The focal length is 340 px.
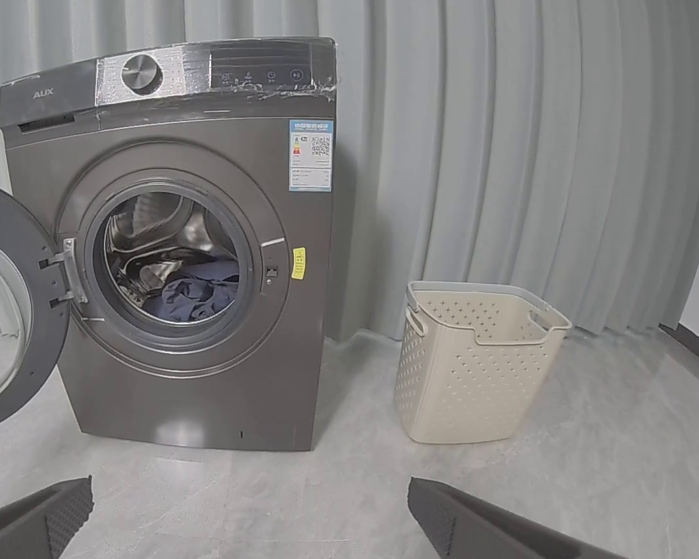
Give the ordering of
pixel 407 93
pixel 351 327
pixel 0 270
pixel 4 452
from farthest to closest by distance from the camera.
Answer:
pixel 351 327
pixel 407 93
pixel 4 452
pixel 0 270

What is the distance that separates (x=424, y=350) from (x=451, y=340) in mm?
79

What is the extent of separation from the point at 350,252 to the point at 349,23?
0.72m

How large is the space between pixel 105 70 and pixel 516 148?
1236mm

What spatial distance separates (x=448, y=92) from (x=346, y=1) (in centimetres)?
42.2

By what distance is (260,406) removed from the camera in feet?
2.23

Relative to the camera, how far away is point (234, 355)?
0.63 m

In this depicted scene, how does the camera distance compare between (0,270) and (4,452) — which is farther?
(4,452)

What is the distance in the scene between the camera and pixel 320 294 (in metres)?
0.61

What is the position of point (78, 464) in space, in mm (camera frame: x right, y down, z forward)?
(-613, 444, 563)

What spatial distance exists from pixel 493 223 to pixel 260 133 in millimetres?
1018

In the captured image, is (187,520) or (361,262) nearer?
(187,520)

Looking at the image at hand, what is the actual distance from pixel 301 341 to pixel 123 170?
44.5cm

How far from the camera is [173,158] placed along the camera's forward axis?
1.593ft

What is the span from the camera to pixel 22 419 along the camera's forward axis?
620 millimetres

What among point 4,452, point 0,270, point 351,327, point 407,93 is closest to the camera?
point 0,270

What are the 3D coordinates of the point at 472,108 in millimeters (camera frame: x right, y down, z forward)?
(429, -558, 1103)

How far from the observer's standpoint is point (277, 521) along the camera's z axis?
23.03 inches

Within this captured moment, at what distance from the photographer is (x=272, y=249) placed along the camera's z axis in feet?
1.88

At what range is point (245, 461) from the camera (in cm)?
71.2

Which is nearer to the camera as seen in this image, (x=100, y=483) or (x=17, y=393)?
(x=17, y=393)

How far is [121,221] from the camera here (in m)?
0.75

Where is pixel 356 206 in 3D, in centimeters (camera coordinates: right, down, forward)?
(2.6, -23.2, 110.8)
